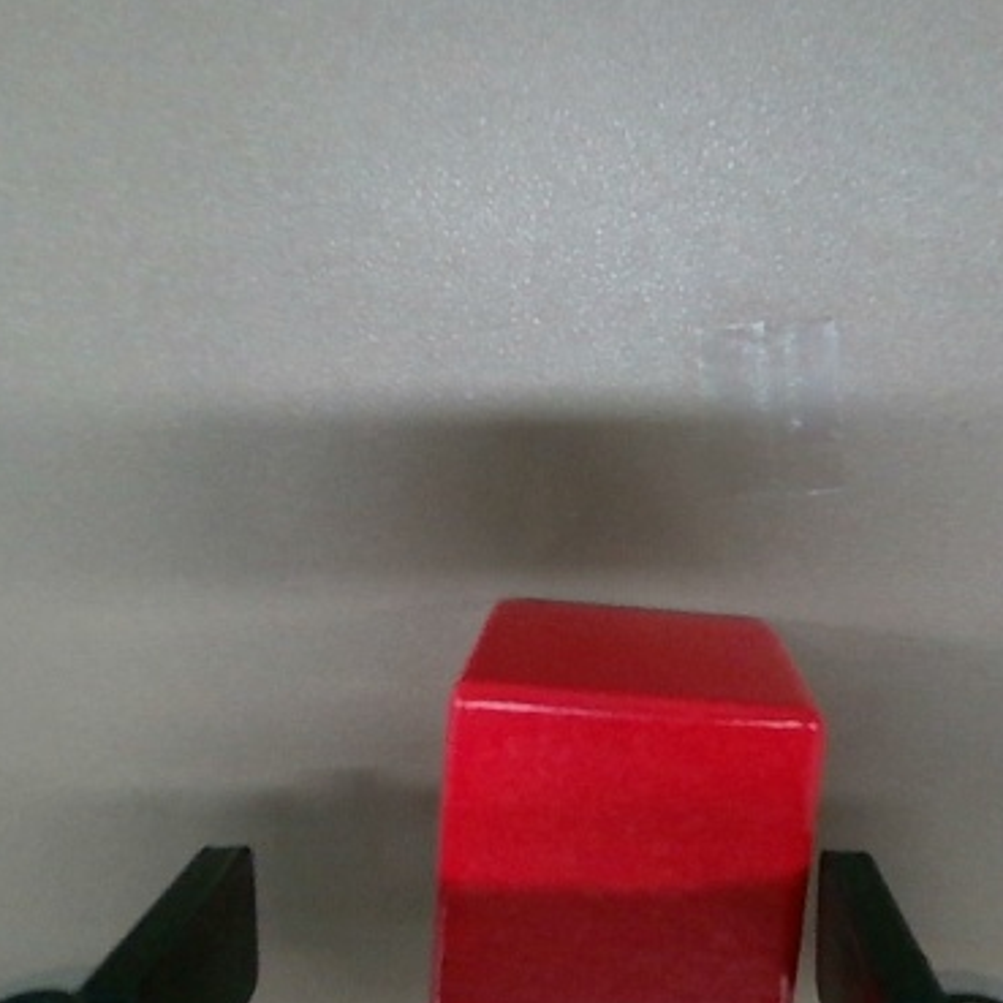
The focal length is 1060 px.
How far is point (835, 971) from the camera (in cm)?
13.8
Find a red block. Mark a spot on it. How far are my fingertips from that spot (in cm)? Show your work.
Where the fingertips would meet: pixel (537, 883), depth ≈ 16.4 cm
Red block: pixel (634, 746), depth ≈ 13.6 cm
Forward = object depth − fingertip depth = 13.6 − 16.4 = -2.8 cm
Right of the fingertips ≈ 1.4 cm
Down from the fingertips ≈ -2.9 cm
Distance = √(forward² + right² + down²) = √((-2.8)² + 1.4² + (-2.9)²) = 4.3 cm
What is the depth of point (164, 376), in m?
0.179
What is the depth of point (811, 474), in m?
0.181
